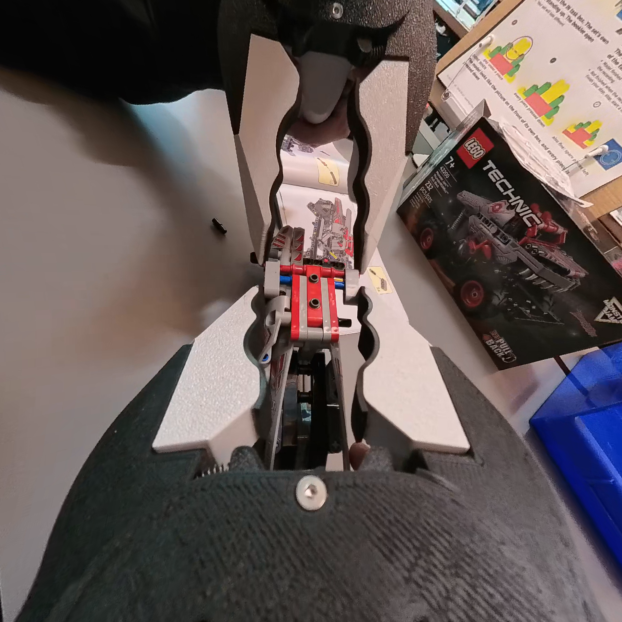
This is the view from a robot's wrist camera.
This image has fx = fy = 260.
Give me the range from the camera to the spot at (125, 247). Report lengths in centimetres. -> The depth is 20.2 centimetres.
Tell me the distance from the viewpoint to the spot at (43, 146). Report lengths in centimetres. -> The depth is 20.9 centimetres.
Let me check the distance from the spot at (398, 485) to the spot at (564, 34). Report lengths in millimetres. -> Roughly 583 millimetres.
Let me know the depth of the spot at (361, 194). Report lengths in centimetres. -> Somewhere near 14.2 centimetres.
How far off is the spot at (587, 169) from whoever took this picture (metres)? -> The spot at (587, 169) sits about 0.328 metres away.
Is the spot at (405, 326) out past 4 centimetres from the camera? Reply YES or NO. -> YES.
